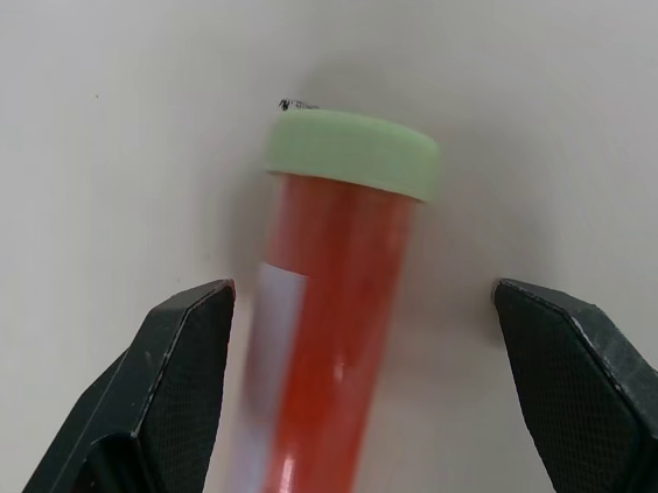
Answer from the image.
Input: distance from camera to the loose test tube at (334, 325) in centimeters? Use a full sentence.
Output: The z-distance from the camera to the loose test tube at (334, 325) is 8.7 centimetres.
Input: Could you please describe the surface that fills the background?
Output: It is a plain, light grey or off-white surface.
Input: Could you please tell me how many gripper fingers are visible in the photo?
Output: There are two gripper fingers visible.
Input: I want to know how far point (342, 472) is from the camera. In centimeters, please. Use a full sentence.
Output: Point (342, 472) sits 9.5 centimetres from the camera.
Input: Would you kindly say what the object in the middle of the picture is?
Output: A red tube with a light green cap
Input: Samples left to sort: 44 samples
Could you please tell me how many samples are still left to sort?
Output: 44 samples
